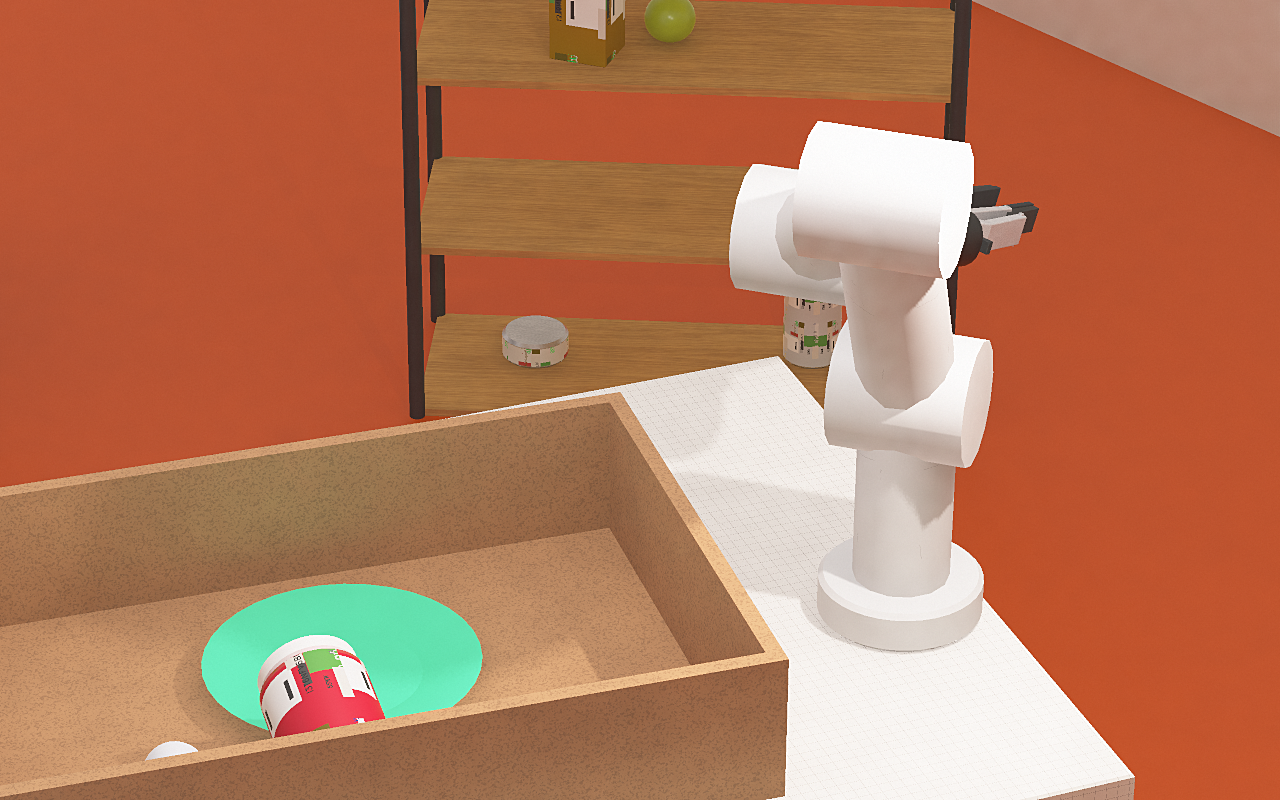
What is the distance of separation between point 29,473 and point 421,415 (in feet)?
1.617

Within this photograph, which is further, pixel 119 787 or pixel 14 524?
pixel 14 524

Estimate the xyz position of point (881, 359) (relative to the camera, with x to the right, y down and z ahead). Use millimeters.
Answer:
(178, -30, 2987)

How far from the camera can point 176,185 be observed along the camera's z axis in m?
5.641

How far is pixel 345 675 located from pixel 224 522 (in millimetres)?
280

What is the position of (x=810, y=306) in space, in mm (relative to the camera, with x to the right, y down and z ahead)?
(216, -118, 5136)

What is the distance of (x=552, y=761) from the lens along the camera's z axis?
288.0 cm

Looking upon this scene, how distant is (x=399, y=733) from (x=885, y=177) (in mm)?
515

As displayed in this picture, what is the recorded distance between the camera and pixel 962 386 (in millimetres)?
3022

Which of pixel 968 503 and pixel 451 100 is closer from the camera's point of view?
pixel 968 503

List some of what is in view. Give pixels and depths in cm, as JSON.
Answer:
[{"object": "plate", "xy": [380, 631], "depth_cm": 313.2}]

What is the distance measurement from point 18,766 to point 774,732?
557 mm

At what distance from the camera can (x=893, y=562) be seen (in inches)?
122.59

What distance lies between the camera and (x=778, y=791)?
295.7 cm

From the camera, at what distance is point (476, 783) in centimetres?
286.8

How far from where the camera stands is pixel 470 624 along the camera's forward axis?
3150 mm

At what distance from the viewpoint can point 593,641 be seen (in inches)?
123.25

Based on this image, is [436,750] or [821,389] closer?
[436,750]
